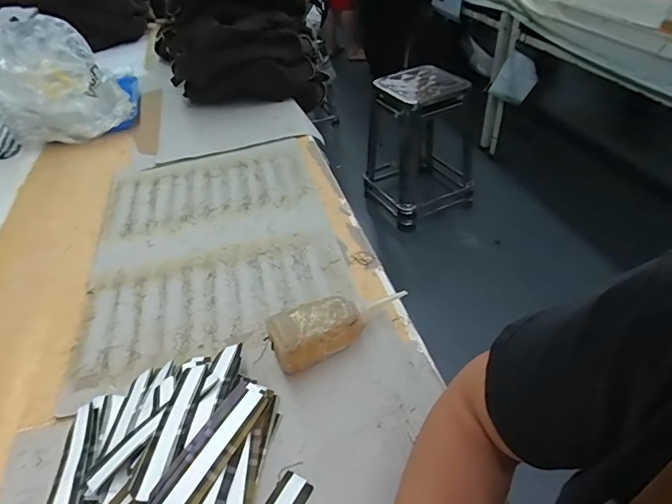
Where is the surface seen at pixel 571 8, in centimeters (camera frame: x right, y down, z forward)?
(72.4, -74.8, 138.1)

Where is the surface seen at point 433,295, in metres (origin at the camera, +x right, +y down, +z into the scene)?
(0.389, 0.173, 1.803)

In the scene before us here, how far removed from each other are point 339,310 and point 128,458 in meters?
0.25

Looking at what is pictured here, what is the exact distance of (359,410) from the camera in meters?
0.47

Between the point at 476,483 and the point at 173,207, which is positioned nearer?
the point at 476,483

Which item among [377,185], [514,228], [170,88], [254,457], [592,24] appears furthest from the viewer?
[377,185]

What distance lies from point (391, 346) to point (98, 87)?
86.9cm

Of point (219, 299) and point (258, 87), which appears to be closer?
point (219, 299)

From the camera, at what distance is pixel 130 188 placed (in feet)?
2.74

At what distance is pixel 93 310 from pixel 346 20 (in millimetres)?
2509

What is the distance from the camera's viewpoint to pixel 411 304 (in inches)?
71.23

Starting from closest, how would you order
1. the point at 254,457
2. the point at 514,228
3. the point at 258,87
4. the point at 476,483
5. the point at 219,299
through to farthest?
the point at 476,483 < the point at 254,457 < the point at 219,299 < the point at 258,87 < the point at 514,228

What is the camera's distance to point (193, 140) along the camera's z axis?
982 millimetres

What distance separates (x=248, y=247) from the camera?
2.252 feet

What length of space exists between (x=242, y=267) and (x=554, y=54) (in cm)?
137.6

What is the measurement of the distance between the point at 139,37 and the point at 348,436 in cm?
149.9

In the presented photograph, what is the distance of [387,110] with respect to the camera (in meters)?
1.62

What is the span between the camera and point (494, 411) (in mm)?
322

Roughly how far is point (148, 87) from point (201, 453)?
1.10 metres

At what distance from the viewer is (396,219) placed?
68.70 inches

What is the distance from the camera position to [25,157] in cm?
93.8

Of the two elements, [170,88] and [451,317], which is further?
[451,317]

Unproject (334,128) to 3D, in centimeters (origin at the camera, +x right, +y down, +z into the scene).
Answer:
(-0.9, -65.6, 240.2)
